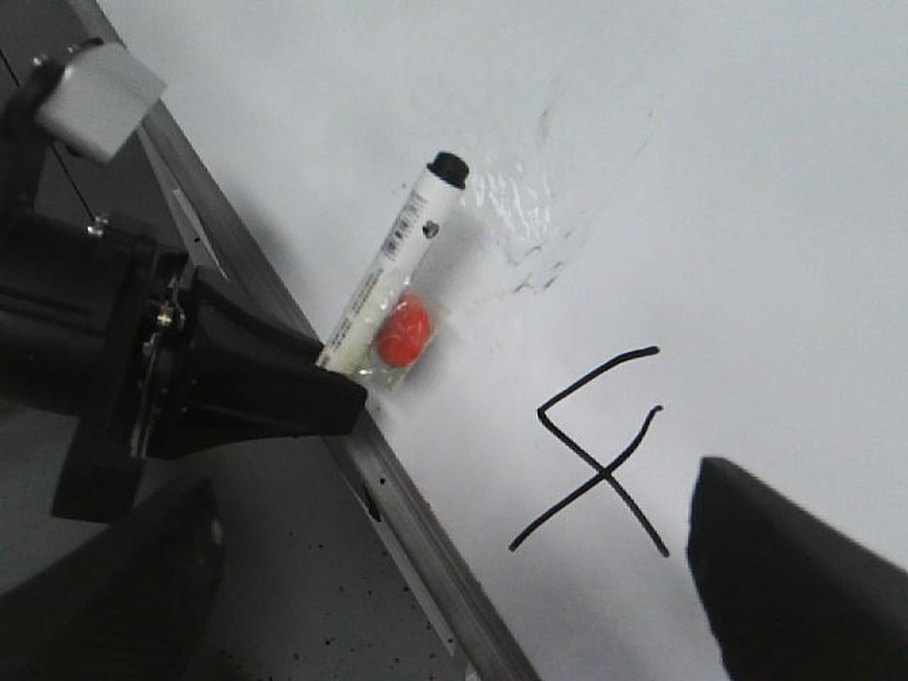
Prompt: Need to know how long the marker at column 440, row 187 is before moving on. I need it in centimeters. Format: JSON
Response: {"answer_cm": 9.1}

Prompt: gripper aperture needed for the marker at column 440, row 187? I need it in centimeters. Format: JSON
Response: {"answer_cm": 1.4}

Prompt: Can you tell how far the marker at column 440, row 187 is from the camera? I need it in centimeters. Format: JSON
Response: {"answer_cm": 24.9}

